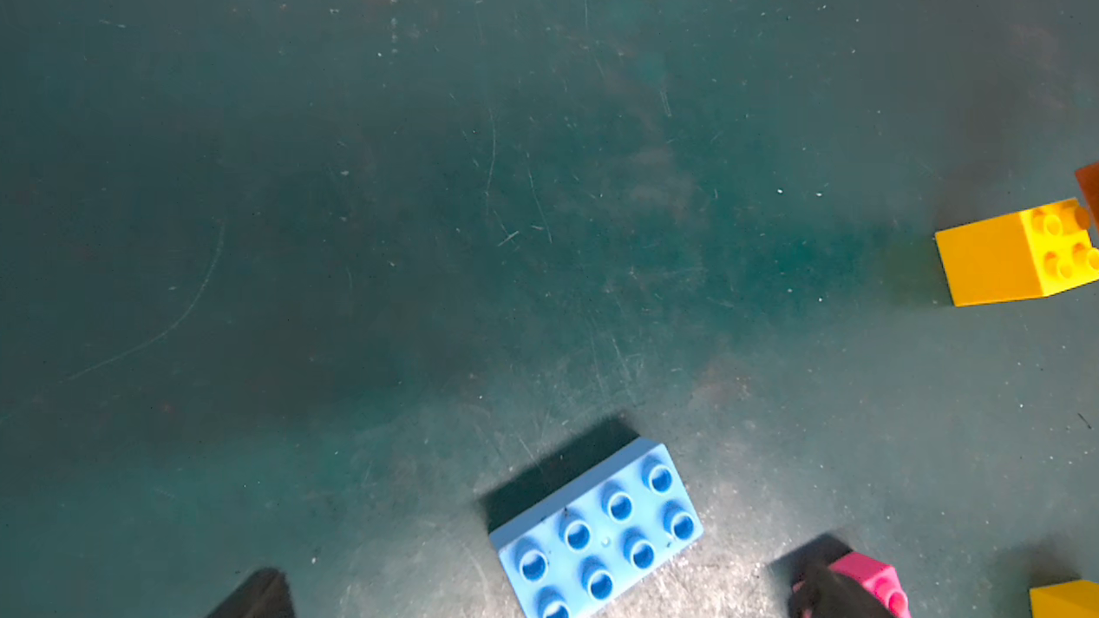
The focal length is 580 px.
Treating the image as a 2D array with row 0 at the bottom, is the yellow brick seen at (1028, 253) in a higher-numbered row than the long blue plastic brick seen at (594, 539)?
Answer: yes
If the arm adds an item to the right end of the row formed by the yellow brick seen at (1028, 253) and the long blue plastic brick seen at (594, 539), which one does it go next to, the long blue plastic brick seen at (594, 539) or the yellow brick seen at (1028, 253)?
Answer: the yellow brick
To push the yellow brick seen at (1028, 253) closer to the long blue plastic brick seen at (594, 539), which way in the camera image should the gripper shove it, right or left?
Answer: left
